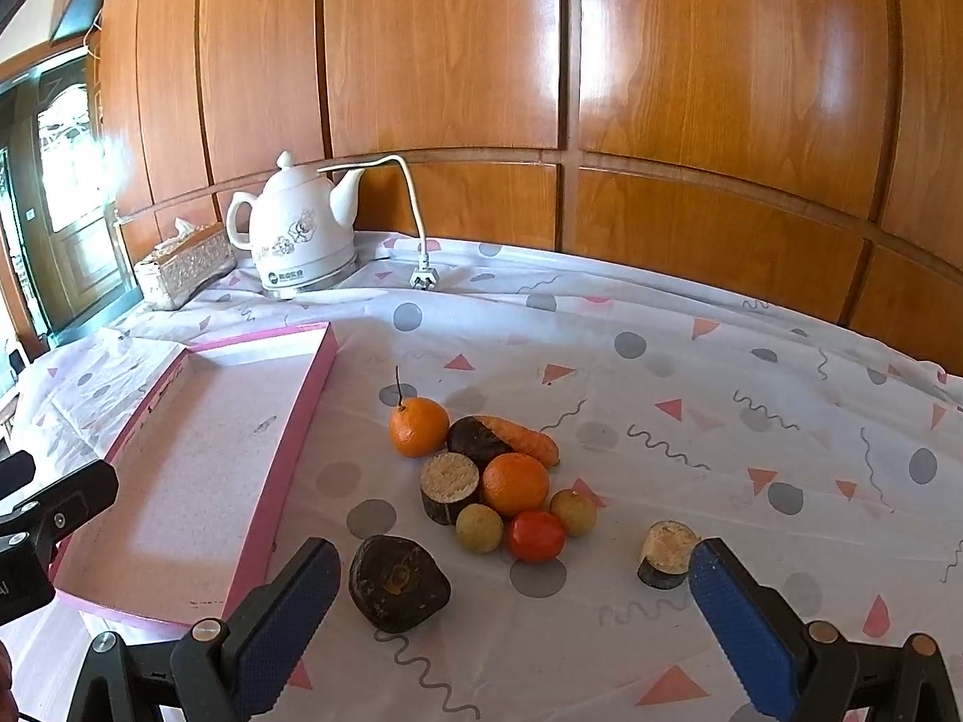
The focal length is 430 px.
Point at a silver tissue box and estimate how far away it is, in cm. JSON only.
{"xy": [195, 257], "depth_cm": 54.0}
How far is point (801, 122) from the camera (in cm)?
29.9
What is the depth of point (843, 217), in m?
0.342
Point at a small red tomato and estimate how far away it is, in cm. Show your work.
Pixel: (536, 535)
Endpoints: (507, 536), (565, 536)
Apparent span = 565 − 507 = 58 px
Physical span ≈ 3.1 cm
Distance = focal length × physical span ÷ apparent span = 430 × 3.1 ÷ 58 = 23.0 cm
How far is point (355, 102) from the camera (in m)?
0.464
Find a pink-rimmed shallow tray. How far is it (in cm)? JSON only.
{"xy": [206, 457], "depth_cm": 27.1}
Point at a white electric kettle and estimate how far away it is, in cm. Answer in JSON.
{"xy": [302, 220], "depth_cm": 45.1}
